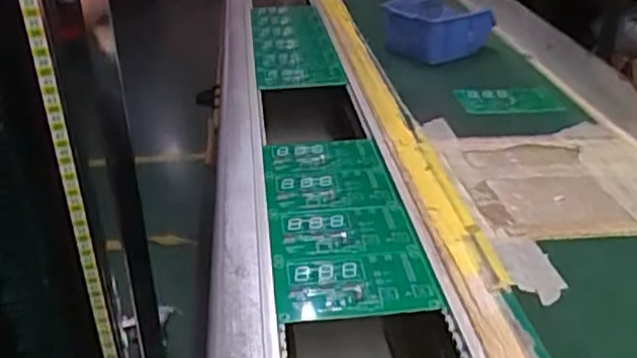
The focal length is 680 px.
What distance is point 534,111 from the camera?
33.00 inches

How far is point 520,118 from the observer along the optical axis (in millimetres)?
826

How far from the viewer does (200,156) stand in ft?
8.396

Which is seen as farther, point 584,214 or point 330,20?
point 330,20

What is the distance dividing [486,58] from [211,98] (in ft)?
2.953

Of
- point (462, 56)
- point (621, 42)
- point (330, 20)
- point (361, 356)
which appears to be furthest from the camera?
point (621, 42)

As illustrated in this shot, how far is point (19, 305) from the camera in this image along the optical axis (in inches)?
41.15

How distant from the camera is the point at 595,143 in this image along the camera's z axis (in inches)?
29.32

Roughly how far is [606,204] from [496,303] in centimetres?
20.6

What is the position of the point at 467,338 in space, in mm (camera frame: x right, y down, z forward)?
(101, 108, 462)

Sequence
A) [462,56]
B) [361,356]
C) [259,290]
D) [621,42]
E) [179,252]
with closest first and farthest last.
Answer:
1. [259,290]
2. [361,356]
3. [462,56]
4. [179,252]
5. [621,42]

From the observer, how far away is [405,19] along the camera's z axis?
3.385 ft

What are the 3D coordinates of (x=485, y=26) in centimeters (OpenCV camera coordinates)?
(24.1, -21.9, 97.7)

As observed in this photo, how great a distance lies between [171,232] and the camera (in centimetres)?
208.3

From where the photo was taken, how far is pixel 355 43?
1.163 m

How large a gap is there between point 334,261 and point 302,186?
0.455ft

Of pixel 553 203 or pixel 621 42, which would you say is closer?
pixel 553 203

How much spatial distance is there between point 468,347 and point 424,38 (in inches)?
25.54

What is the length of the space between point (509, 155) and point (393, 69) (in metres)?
0.405

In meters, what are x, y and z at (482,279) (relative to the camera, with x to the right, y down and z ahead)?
(0.123, 0.075, 0.506)

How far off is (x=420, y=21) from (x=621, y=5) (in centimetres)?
159.0

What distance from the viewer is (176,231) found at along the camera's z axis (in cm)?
207.7

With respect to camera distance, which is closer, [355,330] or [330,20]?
[355,330]
